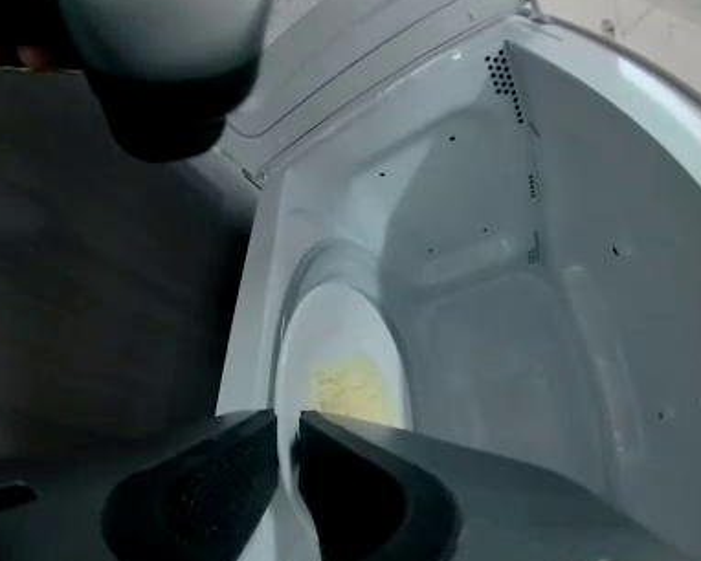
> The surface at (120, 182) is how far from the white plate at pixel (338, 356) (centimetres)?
About 17.3 cm
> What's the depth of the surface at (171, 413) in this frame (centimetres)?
About 11.6 cm
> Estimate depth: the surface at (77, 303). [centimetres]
About 9.2 cm
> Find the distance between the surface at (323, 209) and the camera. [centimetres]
About 23.5 cm
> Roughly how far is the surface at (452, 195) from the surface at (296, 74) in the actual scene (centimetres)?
About 17.2 cm
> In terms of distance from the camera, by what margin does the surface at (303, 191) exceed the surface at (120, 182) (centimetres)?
About 8.9 cm
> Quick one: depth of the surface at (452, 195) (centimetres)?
About 25.7 cm
